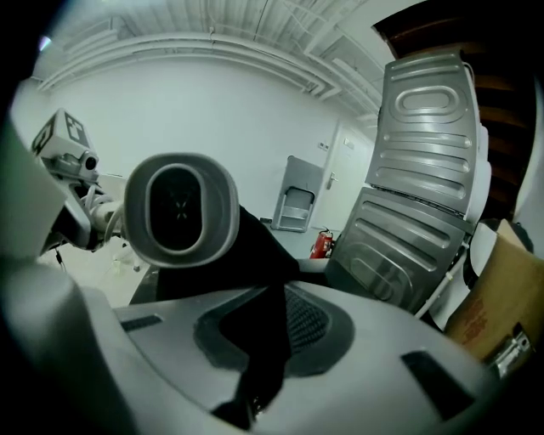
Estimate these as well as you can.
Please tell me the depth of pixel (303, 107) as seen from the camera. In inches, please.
The camera is 64.5 inches from pixel (303, 107).
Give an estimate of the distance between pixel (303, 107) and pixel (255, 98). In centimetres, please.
About 75.1 centimetres.
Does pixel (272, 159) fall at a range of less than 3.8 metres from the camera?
Yep
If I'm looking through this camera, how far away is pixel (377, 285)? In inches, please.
Estimated at 17.3 inches.
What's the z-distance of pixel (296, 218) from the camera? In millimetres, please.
Depth: 2061 millimetres.
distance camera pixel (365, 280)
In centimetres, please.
Estimated at 49.8 centimetres.
